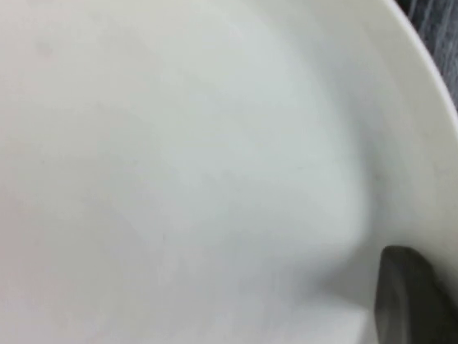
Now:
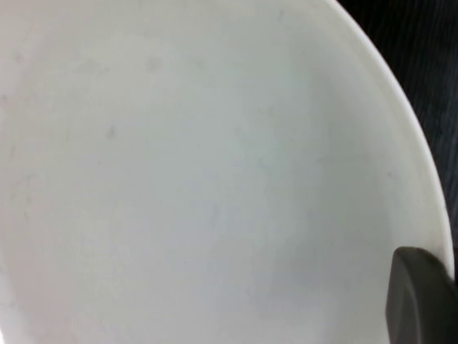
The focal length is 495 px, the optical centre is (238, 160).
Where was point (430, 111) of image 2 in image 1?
out of view
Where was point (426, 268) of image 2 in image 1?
on the gripper
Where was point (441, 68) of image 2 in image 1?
out of view
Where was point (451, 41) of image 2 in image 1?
out of view
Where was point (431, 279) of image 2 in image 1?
on the gripper
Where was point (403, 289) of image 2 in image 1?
on the gripper
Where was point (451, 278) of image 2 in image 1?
on the gripper
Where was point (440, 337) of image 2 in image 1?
on the gripper
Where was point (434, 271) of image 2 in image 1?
on the gripper
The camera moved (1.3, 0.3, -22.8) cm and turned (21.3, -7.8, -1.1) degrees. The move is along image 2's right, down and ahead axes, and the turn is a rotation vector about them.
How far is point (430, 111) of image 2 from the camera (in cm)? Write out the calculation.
Same point in image 1: out of view, so can't triangulate
Depth by eye ≈ 33.3 cm
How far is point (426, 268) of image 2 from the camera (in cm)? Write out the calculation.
Same point in image 1: it moves with the camera, so can't triangulate
Depth by eye ≈ 9.9 cm
